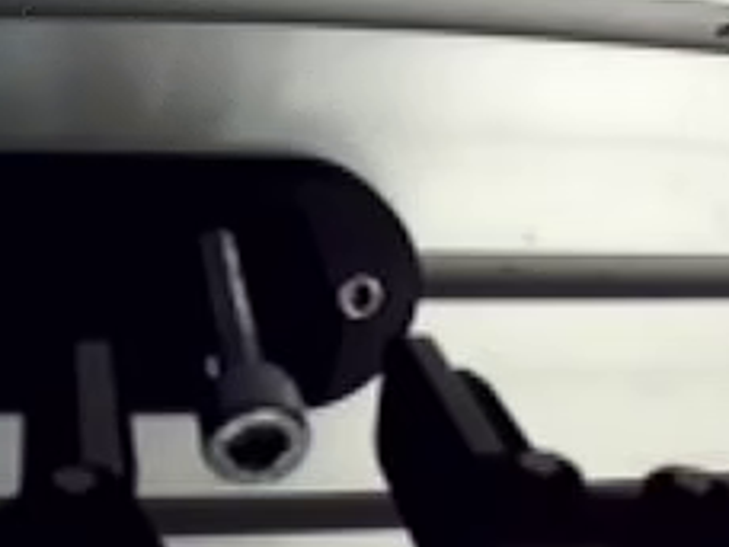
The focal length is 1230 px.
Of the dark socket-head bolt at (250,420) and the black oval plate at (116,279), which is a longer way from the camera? the black oval plate
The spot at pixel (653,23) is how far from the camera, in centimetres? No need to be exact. 23 cm
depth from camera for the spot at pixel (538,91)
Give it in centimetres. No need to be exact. 22 cm
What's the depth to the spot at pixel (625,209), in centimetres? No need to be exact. 24 cm
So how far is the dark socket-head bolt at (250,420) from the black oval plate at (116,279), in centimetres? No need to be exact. 5 cm
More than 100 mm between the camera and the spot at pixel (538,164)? yes
